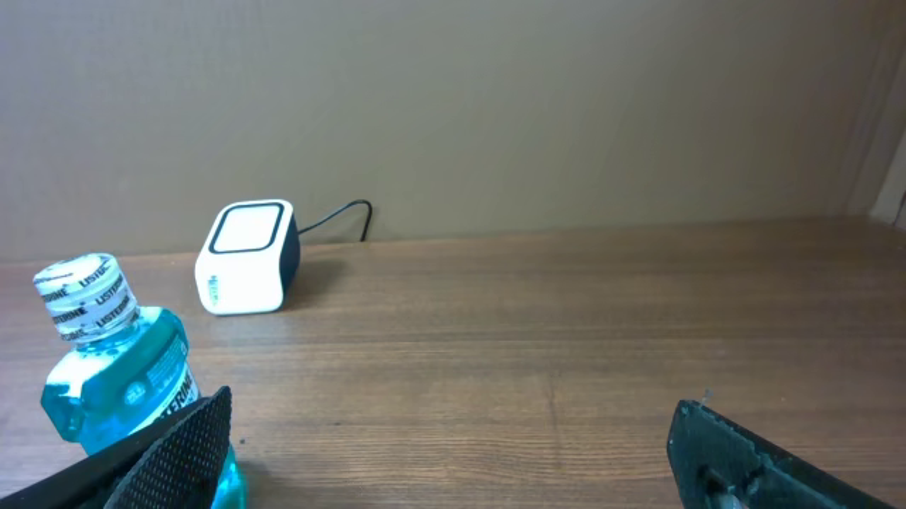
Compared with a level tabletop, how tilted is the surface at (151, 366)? 81 degrees
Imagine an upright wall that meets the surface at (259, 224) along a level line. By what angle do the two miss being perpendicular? 18 degrees
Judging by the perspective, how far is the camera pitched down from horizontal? 26 degrees
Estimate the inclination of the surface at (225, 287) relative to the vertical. 6 degrees
